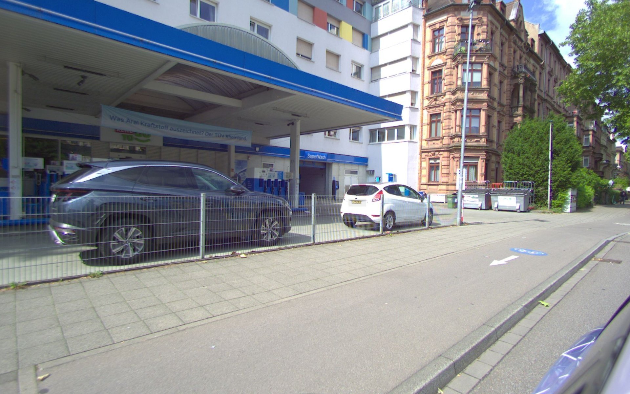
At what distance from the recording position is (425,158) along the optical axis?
92.6 feet

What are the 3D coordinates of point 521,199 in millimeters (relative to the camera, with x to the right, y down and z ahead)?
(13106, 351, 20214)

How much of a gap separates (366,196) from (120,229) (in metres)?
6.53

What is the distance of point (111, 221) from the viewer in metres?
5.16

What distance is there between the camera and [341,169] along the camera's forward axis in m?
28.8

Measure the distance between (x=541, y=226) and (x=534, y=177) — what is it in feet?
34.7

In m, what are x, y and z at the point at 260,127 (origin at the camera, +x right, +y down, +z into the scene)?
(-2.92, -3.63, 18.72)

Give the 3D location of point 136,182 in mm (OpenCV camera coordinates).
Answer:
(-2838, -173, 5303)

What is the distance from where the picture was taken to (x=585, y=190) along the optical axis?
22.9 meters

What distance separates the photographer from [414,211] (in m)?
10.6

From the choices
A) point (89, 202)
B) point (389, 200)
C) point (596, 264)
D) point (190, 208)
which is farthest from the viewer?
point (389, 200)

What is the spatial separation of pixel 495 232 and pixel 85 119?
18.3m

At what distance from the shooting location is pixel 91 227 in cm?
471

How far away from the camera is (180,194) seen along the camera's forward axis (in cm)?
568

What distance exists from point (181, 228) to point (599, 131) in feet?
303

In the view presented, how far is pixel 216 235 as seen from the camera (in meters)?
6.02

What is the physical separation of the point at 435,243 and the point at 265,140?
16.4 m

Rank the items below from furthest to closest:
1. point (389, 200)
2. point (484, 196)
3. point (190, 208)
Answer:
point (484, 196)
point (389, 200)
point (190, 208)

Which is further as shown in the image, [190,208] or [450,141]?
[450,141]

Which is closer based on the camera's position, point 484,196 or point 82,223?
point 82,223

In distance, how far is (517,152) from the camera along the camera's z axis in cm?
2401

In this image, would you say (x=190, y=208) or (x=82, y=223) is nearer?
(x=82, y=223)

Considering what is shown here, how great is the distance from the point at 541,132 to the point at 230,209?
23.5 meters
